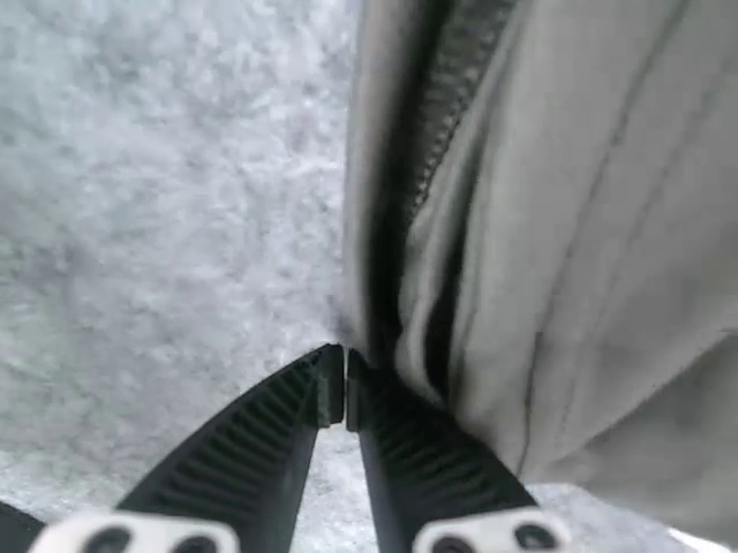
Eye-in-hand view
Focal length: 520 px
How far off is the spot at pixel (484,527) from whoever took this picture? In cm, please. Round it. 7cm
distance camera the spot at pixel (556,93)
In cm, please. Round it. 8cm
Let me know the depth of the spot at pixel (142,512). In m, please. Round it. 0.08m
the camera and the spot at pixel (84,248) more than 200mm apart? No
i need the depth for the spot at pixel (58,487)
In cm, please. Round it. 19cm
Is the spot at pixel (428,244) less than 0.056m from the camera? No
